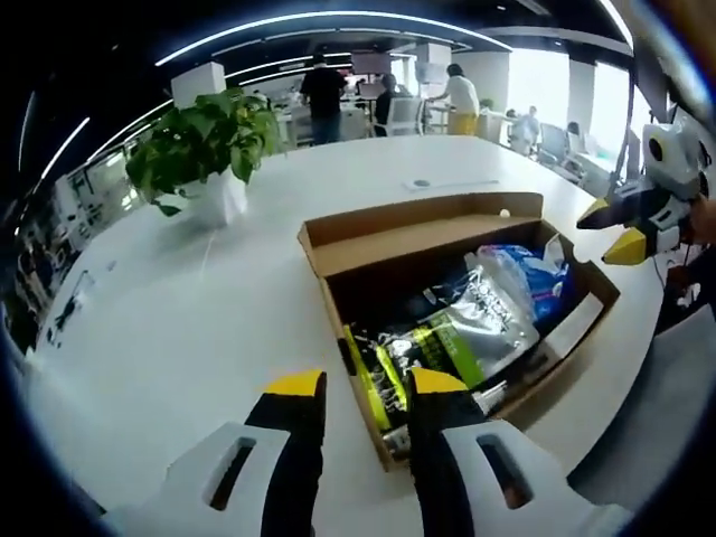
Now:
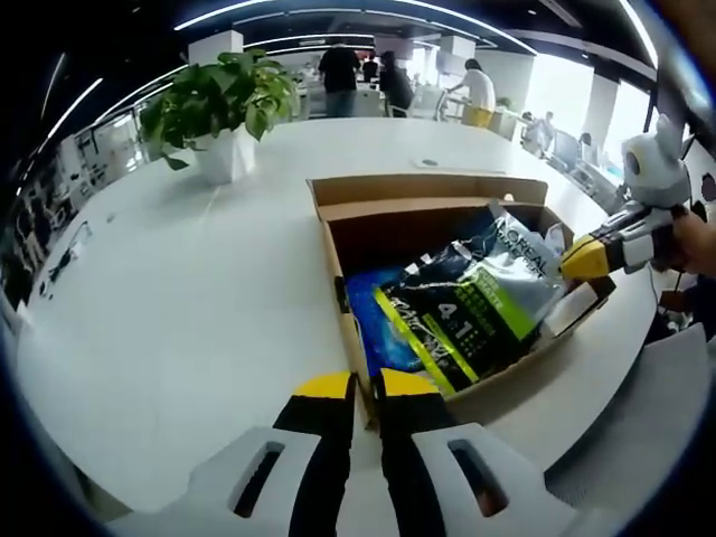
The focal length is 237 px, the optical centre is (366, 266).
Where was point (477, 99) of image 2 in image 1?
[461, 104]
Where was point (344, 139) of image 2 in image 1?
[333, 167]
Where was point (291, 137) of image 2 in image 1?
[280, 170]
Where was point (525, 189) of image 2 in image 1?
[520, 203]
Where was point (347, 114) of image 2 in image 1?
[334, 138]
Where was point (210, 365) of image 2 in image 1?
[228, 417]
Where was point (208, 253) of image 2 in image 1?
[211, 303]
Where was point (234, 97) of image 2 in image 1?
[217, 141]
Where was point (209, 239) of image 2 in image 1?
[210, 289]
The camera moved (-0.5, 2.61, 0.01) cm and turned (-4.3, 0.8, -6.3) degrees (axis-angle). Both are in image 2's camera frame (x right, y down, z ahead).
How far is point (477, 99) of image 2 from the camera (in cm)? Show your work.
Same point in image 1: (461, 104)
Lens distortion: too large to triangulate
Depth by eye: about 233.7 cm
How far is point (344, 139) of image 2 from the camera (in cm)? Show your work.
Same point in image 1: (333, 167)
Lens distortion: too large to triangulate
Depth by eye: about 64.5 cm
